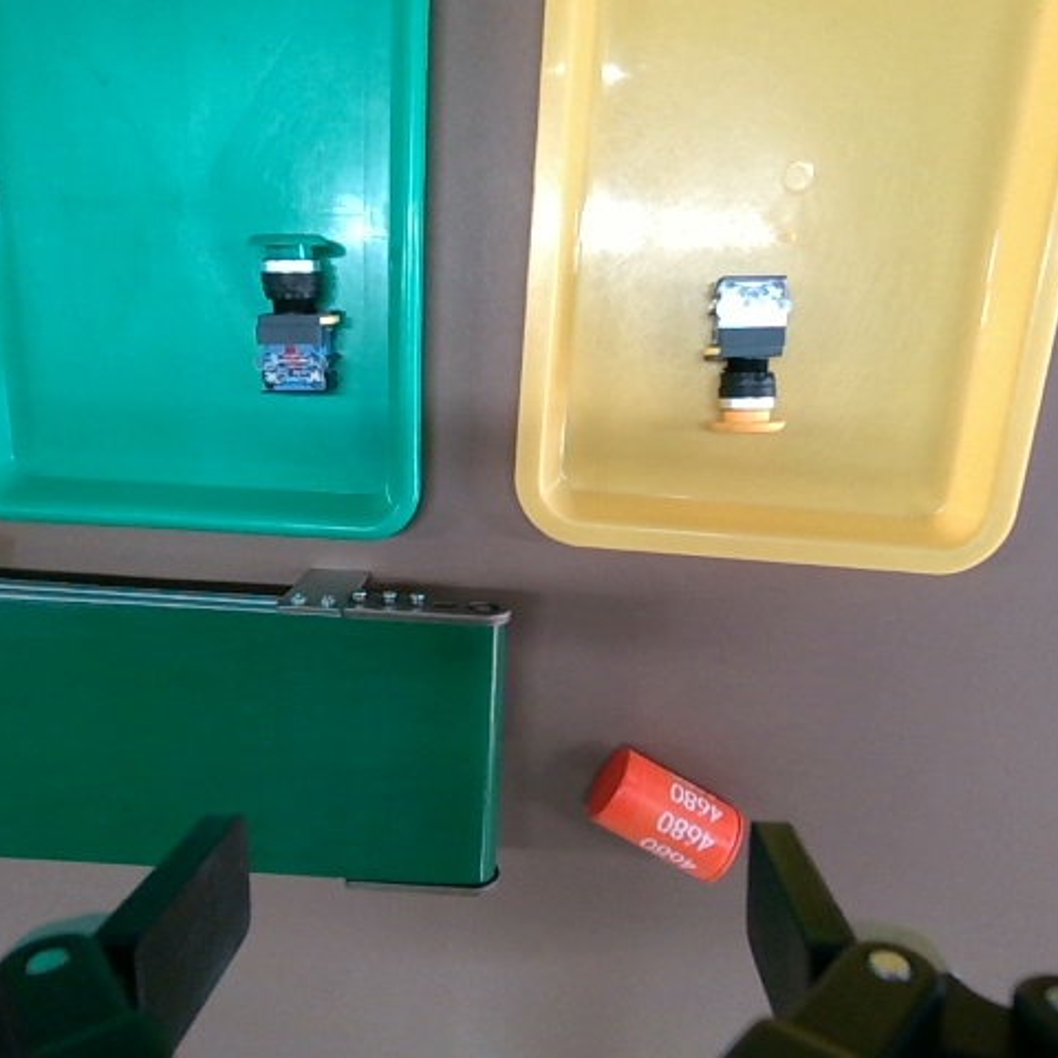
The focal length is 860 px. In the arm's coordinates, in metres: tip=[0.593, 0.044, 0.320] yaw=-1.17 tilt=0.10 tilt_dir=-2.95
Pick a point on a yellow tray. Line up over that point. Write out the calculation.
Yellow tray: pixel (889, 155)
Spot straight below the gripper: (548, 526)
Offset right in the picture ~ 0.175 m
Offset up in the picture ~ 0.187 m
Picture right, in the arm's axes = (cos(yaw), sin(yaw)) = (cos(-1.17), sin(-1.17)) = (0.390, -0.921)
Picture up, in the arm's axes = (-sin(yaw), cos(yaw)) = (0.921, 0.390)
Move = offset right * picture right + offset up * picture up = 0.175 * (0.390, -0.921) + 0.187 * (0.921, 0.390) = (0.240, -0.088) m
New position = tip + move = (0.593, 0.044) + (0.240, -0.088) = (0.833, -0.044) m
Length of the move = sqrt(0.240**2 + (-0.088)**2) = 0.256 m
Lined up before moving (within 0.02 m)? 0.256 >= 0.02, so no
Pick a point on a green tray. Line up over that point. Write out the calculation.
Green tray: pixel (104, 148)
Spot straight below the gripper: (548, 526)
Offset right in the picture ~ -0.227 m
Offset up in the picture ~ 0.196 m
Picture right, in the arm's axes = (cos(yaw), sin(yaw)) = (cos(-1.17), sin(-1.17)) = (0.390, -0.921)
Picture up, in the arm's axes = (-sin(yaw), cos(yaw)) = (0.921, 0.390)
Move = offset right * picture right + offset up * picture up = -0.227 * (0.390, -0.921) + 0.196 * (0.921, 0.390) = (0.092, 0.286) m
New position = tip + move = (0.593, 0.044) + (0.092, 0.286) = (0.685, 0.330) m
Length of the move = sqrt(0.092**2 + 0.286**2) = 0.300 m
Lined up before moving (within 0.02 m)? 0.300 >= 0.02, so no
